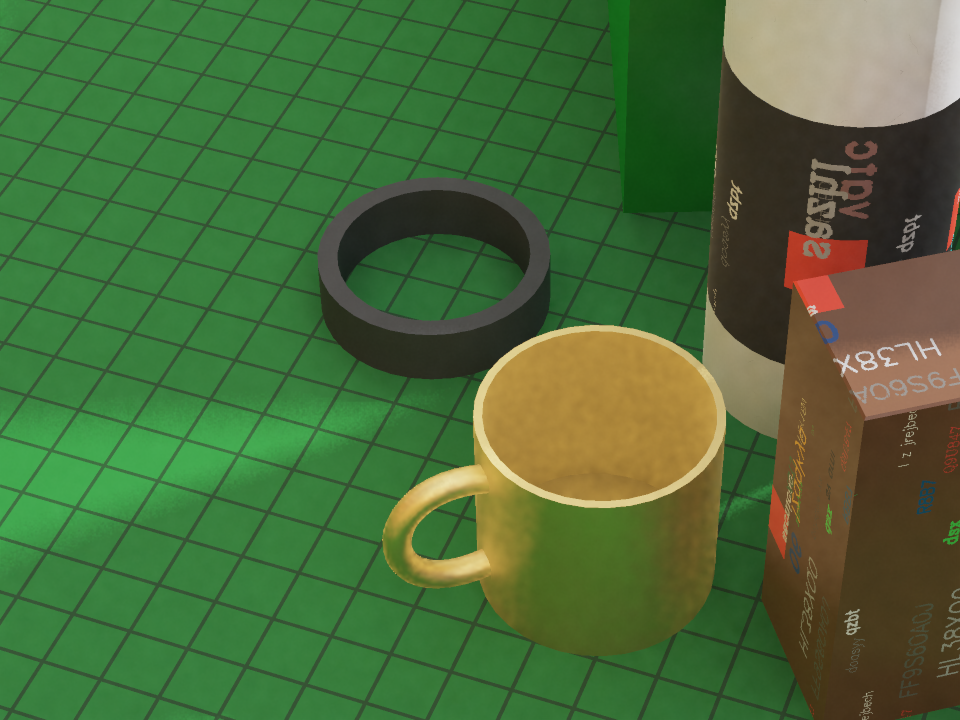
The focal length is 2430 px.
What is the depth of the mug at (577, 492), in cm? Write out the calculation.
True size ≈ 11.4 cm
Endpoints: (514, 628), (652, 334)
Apparent size = √((652 − 514)² + (628 − 334)²) = 325 px
Depth = focal length × true size ÷ apparent size = 2430 × 11.4 ÷ 325 = 85.2 cm
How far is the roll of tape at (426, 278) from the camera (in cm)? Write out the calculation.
True size ≈ 9.0 cm
Endpoints: (319, 278), (549, 278)
Apparent size = 549 − 319 = 230 px
Depth = focal length × true size ÷ apparent size = 2430 × 9.0 ÷ 230 = 95.1 cm
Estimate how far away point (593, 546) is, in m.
0.804
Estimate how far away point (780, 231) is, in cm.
84.5
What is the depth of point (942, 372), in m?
0.721
